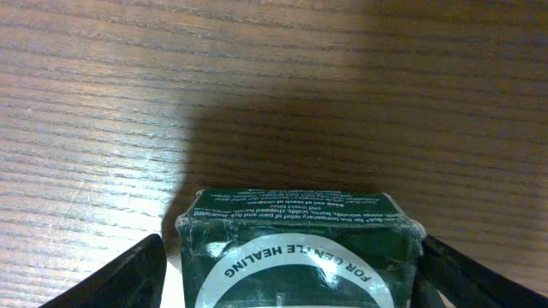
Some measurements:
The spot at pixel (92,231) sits 10 centimeters from the camera.
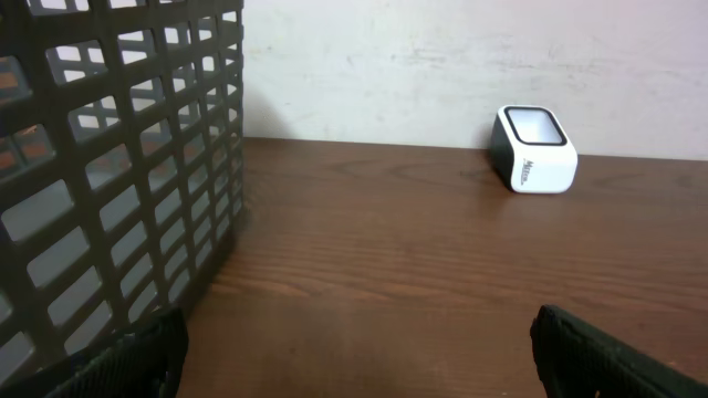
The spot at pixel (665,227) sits 44 centimeters from the camera.
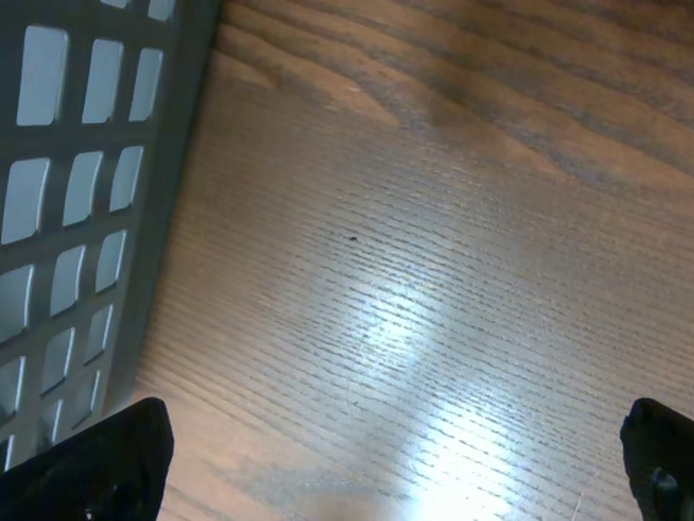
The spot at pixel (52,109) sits 14 centimeters from the camera.
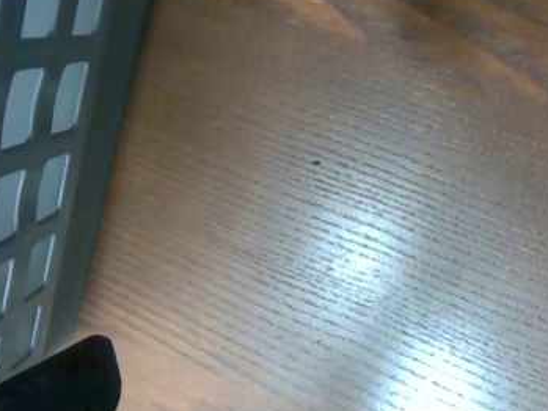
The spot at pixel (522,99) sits 18 centimeters from the camera.
